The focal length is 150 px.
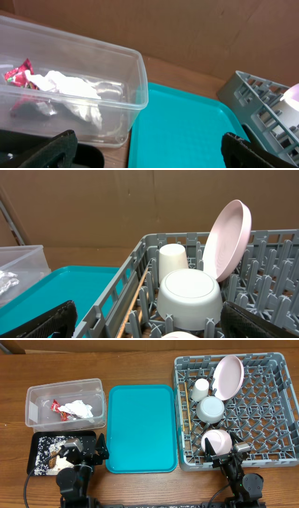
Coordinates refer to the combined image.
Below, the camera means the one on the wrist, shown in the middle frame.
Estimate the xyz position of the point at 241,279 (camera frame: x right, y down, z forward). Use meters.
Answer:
(0.230, 0.064, 0.370)

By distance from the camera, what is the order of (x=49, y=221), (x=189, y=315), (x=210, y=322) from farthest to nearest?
1. (x=49, y=221)
2. (x=189, y=315)
3. (x=210, y=322)

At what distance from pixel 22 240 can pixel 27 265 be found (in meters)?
0.589

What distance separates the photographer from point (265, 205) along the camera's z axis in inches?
19.34

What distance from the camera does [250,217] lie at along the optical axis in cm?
25.0

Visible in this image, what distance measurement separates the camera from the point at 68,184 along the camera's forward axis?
636 millimetres

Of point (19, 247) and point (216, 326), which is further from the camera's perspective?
point (19, 247)

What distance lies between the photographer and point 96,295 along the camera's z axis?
1.315ft

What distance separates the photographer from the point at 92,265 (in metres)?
0.568

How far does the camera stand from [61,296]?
0.416 meters

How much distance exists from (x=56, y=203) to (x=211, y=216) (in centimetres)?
67.9

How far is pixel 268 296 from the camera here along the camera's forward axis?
0.942 ft

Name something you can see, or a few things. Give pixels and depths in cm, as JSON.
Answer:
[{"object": "upturned greyish-white bowl", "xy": [189, 293], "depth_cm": 23.1}]

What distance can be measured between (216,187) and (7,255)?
0.777m

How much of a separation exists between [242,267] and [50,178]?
2.613 ft

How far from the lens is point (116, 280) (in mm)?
282

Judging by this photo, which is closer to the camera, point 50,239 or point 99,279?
point 99,279

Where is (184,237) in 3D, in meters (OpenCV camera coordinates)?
(0.119, -0.052, 0.492)
